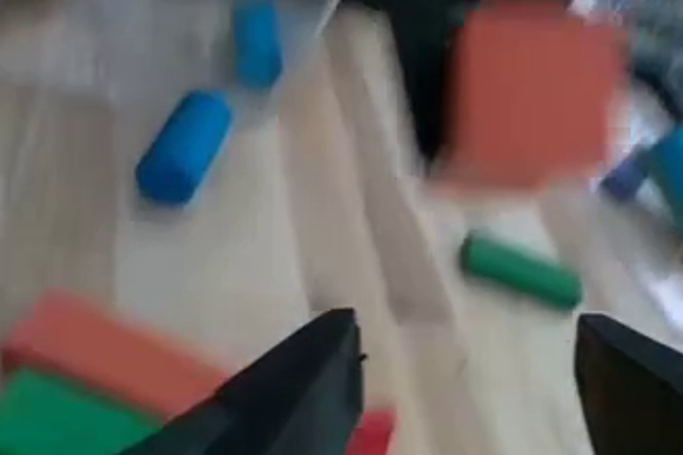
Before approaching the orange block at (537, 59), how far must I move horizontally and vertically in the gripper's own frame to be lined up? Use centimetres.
1.3 cm right, 4.0 cm up.
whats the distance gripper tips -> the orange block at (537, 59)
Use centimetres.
Roughly 5.3 cm.
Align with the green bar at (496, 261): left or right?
Right.
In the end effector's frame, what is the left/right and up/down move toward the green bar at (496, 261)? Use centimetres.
3.9 cm right, 10.1 cm down.
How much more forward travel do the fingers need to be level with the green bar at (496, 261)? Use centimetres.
Roughly 25.6 cm.
